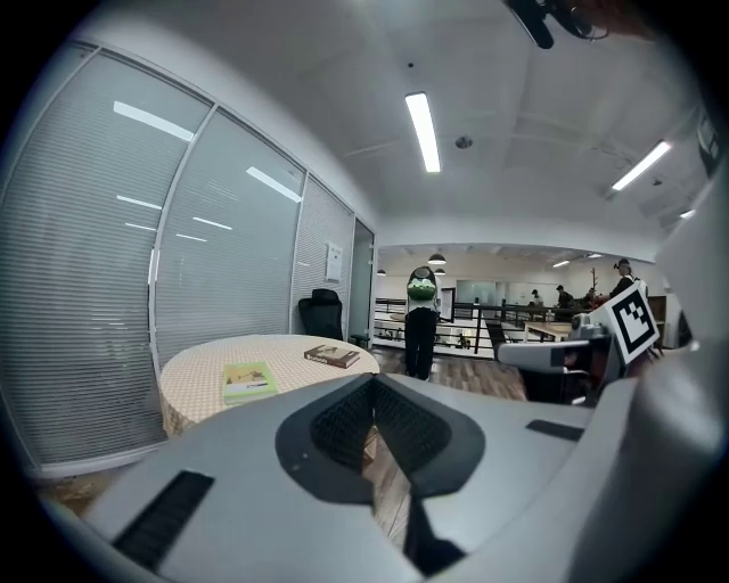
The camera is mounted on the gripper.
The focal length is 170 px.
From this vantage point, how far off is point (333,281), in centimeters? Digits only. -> 215.4
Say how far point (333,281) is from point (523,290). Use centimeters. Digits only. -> 408.9
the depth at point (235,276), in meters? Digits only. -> 1.045
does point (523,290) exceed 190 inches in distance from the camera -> no
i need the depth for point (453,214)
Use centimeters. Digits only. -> 286.7
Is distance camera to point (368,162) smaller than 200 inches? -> yes
